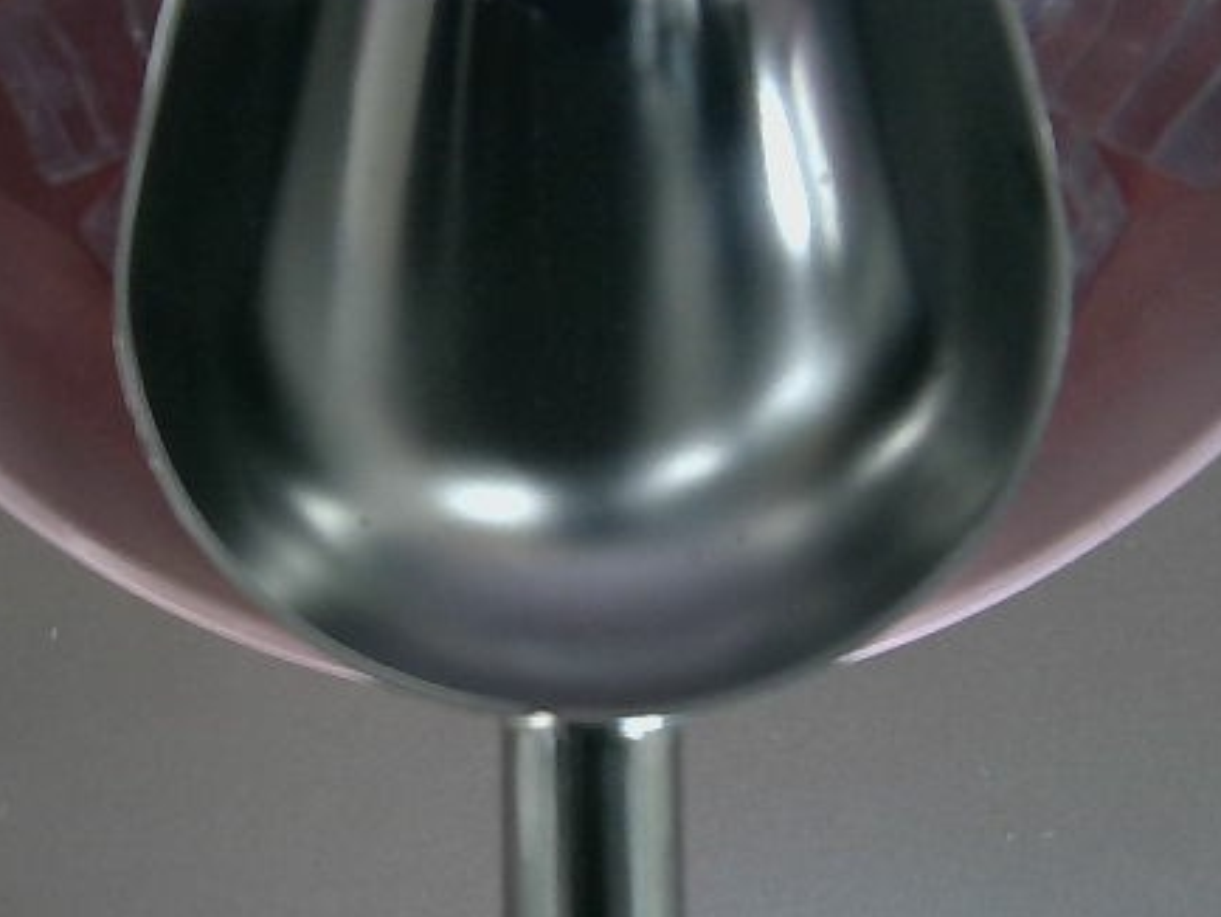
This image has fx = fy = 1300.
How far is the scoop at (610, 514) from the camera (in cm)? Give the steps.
True size ~ 8.1 cm
Edge pixels: (181, 514), (988, 514)
Apparent size = 988 - 181 = 807 px
Distance from the camera = focal length * true size / apparent size = 1300 * 8.1 / 807 = 13.0 cm
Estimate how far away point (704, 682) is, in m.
0.124
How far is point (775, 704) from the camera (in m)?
0.260
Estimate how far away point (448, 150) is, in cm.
13.5
